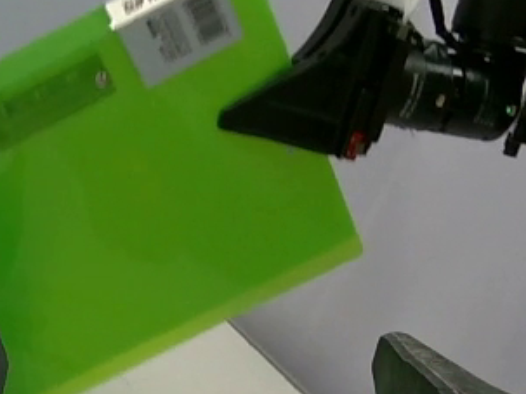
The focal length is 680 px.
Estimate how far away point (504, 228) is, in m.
0.894
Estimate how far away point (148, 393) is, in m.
0.896
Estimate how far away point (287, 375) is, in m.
1.075
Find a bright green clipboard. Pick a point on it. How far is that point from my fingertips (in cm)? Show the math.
Where the fingertips would meet: pixel (186, 345), depth ≈ 14.9 cm
Bright green clipboard: pixel (63, 202), depth ≈ 45.4 cm
Forward = object depth - fingertip depth = 45.4 - 14.9 = 30.5 cm
Right of the fingertips ≈ -9.3 cm
Down from the fingertips ≈ -6.1 cm
Straight-line distance = sqrt(forward^2 + right^2 + down^2) = sqrt(30.5^2 + (-9.3)^2 + (-6.1)^2) = 32.5 cm
